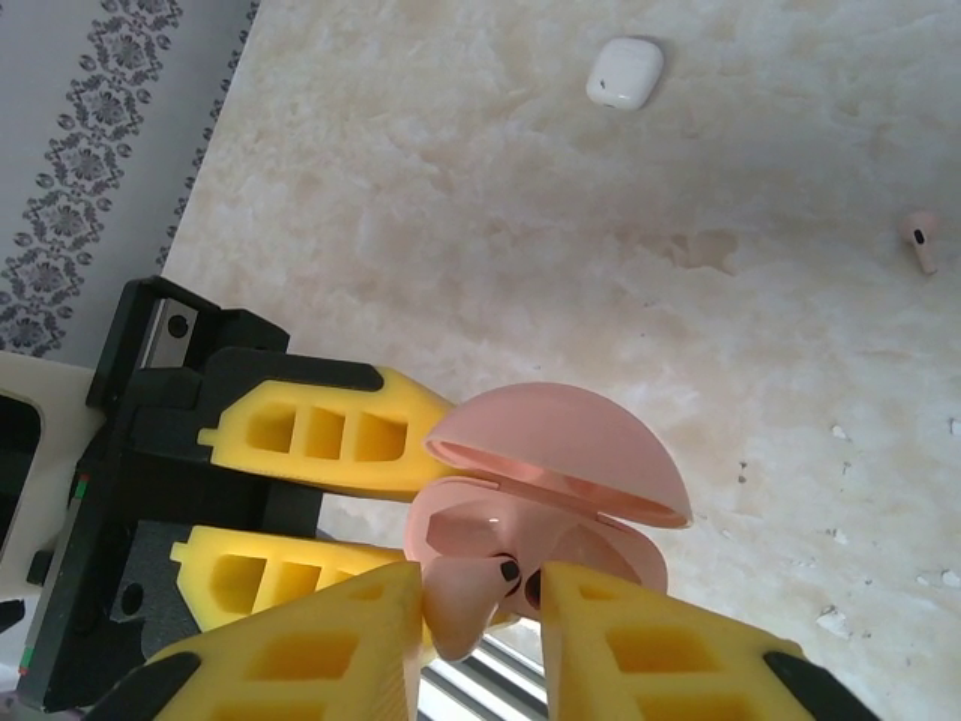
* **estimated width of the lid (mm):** 19
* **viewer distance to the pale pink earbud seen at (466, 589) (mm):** 95
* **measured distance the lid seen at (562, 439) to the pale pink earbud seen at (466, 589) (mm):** 30
